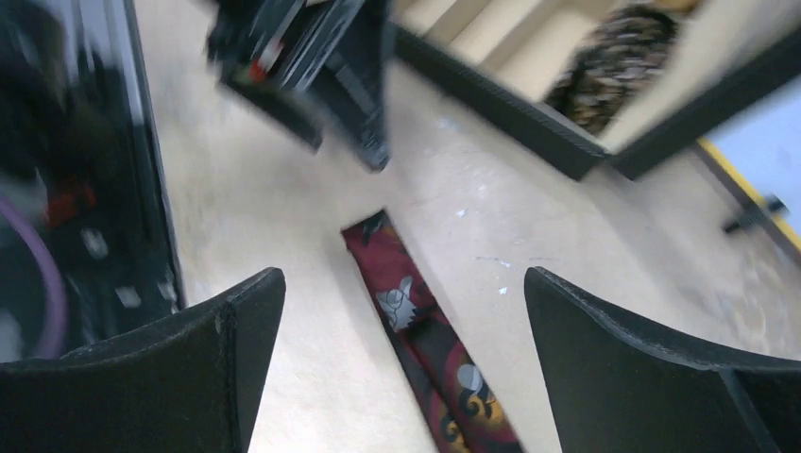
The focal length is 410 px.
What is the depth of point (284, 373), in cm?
29.9
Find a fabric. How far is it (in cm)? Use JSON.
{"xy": [460, 406], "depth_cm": 27.8}
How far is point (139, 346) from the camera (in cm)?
7.8
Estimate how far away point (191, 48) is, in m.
0.415
